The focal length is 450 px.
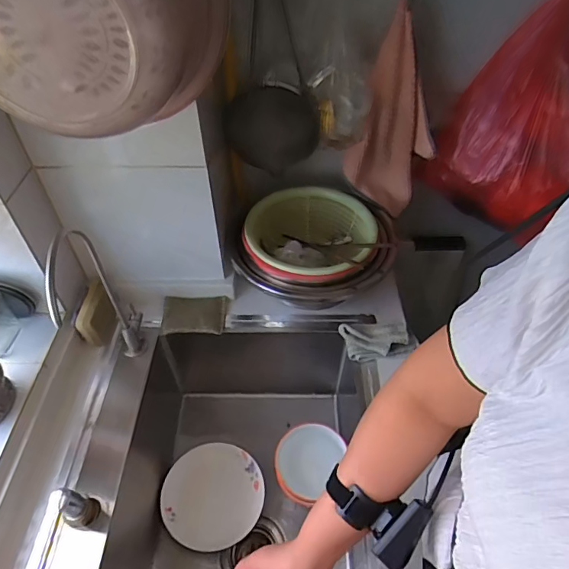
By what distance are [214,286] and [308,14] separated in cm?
57.0

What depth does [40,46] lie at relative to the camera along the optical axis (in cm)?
42.2

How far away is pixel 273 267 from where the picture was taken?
0.765 m

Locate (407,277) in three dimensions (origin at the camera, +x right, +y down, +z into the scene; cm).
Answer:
(30.9, -1.8, 111.5)

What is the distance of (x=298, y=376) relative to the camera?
3.319ft

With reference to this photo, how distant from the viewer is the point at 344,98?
0.756 metres

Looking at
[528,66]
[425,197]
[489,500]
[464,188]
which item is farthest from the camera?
[425,197]

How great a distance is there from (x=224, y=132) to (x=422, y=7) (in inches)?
15.08

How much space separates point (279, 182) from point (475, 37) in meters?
0.434

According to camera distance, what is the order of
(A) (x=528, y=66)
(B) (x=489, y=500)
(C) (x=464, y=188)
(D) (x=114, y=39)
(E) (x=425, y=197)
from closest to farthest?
(B) (x=489, y=500), (D) (x=114, y=39), (A) (x=528, y=66), (C) (x=464, y=188), (E) (x=425, y=197)

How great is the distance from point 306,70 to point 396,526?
2.301 feet

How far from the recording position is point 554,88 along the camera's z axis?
2.389 ft

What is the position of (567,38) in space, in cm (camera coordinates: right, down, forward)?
(43.6, -38.0, 67.7)

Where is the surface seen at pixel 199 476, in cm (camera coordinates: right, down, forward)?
(-15.5, 35.0, 82.0)

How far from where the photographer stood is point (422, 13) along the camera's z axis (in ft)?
2.306

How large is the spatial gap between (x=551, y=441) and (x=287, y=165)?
28.49 inches

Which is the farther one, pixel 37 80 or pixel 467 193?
pixel 467 193

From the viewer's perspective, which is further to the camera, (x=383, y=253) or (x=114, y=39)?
(x=383, y=253)

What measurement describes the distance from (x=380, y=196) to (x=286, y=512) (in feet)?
2.042

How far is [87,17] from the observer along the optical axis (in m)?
0.405

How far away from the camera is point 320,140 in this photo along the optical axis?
844 millimetres

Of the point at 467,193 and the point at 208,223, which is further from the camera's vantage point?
the point at 467,193

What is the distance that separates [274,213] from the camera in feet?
2.958
